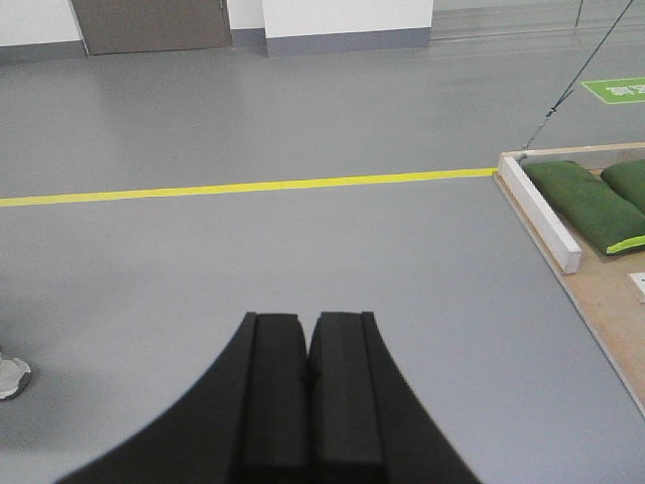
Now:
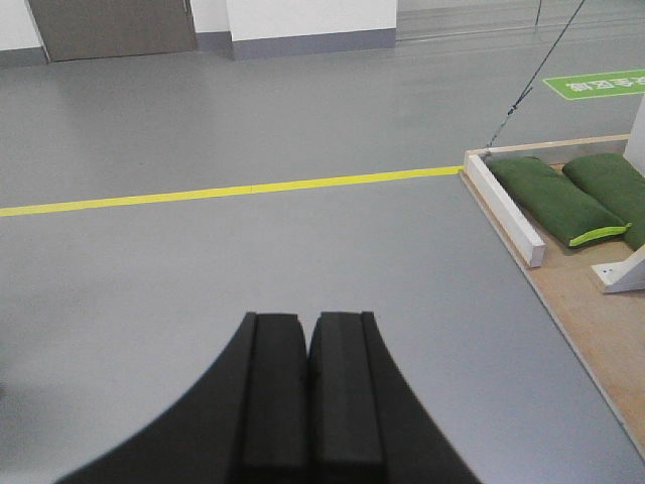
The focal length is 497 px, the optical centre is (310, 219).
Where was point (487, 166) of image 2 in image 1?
[522, 169]
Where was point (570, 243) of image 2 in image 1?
[608, 250]
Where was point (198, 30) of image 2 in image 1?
[232, 27]
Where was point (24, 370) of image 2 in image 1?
[60, 354]
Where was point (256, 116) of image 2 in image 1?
[288, 113]
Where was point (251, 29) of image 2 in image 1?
[285, 26]
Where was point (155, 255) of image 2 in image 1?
[187, 247]
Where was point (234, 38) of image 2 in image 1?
[268, 35]
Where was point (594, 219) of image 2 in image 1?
[633, 226]
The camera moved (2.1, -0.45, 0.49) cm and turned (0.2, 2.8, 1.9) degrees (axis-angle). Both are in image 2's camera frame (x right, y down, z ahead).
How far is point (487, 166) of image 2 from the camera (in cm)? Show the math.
In image 1: (522, 169)
Lens distortion: small
Corrected for the turn = (522, 169) rotated by (-0.2, -2.8, -1.9) degrees = (492, 165)
Parallax in x = 492 - 487 = 5 px, too small to triangulate
Depth ≈ 173.0 cm
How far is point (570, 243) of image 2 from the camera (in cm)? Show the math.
In image 1: (608, 250)
Lens distortion: small
Corrected for the turn = (608, 250) rotated by (-0.2, -2.8, -1.9) degrees = (577, 242)
Parallax in x = 577 - 570 = 7 px, too small to triangulate
Depth ≈ 139.7 cm
